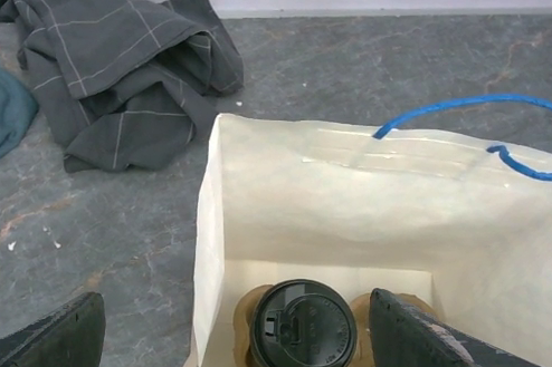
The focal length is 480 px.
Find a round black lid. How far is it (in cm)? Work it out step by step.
Pixel: (304, 324)
Opposite edges: (253, 320), (355, 346)
Span in the image = √((355 − 253)² + (346 − 320)²) = 105 px
True span ≈ 8.5 cm
Distance from the camera = focal length × true span / span in the image = 480 × 8.5 / 105 = 38.9 cm
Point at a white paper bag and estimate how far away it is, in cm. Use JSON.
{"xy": [399, 213], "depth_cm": 39.6}
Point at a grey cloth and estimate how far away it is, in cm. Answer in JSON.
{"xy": [126, 57], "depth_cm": 52.7}
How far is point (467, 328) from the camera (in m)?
0.451
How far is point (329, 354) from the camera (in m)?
0.384
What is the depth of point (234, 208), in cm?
40.1
